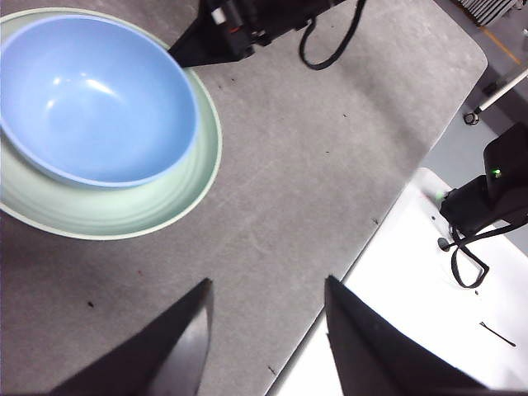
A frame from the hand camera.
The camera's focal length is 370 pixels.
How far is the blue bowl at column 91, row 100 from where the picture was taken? 32.8 cm
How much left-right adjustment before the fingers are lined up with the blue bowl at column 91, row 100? left: 15.7 cm
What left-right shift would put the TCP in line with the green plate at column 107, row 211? left: 13.3 cm
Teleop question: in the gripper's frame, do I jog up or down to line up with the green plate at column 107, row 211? down
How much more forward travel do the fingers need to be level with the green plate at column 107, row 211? 17.8 cm
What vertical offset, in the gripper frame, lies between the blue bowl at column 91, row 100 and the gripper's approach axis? up: 3.6 cm
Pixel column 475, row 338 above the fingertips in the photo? no
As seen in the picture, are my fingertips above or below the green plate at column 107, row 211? below
